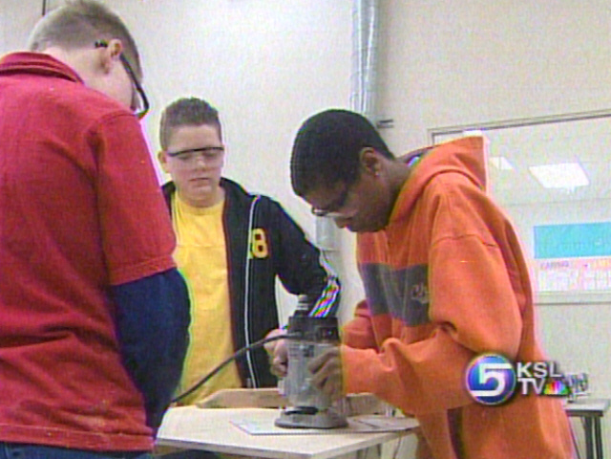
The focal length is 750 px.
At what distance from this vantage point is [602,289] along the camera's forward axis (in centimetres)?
257

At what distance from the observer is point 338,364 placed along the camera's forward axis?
1.00 meters

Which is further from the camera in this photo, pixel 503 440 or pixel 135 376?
pixel 503 440

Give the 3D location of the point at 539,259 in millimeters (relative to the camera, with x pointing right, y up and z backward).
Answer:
(773, -99, -2484)

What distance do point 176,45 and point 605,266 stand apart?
5.32ft

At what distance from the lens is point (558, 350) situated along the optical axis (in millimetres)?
2324

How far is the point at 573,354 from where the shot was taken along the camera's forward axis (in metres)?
2.56

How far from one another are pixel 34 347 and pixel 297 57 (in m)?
2.15

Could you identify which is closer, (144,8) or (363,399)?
(363,399)

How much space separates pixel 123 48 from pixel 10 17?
2.95 feet

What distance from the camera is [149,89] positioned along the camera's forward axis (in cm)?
97

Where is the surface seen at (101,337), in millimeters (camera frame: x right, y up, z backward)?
(-179, -94, -662)

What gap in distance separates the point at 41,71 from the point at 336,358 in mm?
519

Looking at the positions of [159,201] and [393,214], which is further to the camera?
[393,214]

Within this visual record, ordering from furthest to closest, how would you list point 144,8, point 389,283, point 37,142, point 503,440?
point 144,8 → point 389,283 → point 503,440 → point 37,142

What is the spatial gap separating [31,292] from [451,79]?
7.75 feet

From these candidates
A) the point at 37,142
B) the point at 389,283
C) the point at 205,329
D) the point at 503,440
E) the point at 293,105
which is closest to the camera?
the point at 37,142

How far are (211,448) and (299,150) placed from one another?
43cm

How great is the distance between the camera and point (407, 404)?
3.07 ft

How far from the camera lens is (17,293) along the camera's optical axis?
649 millimetres

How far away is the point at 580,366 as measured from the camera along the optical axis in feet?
8.38

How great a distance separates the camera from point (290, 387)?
1111 mm

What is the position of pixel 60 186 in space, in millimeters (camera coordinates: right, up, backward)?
(-213, 37, -656)
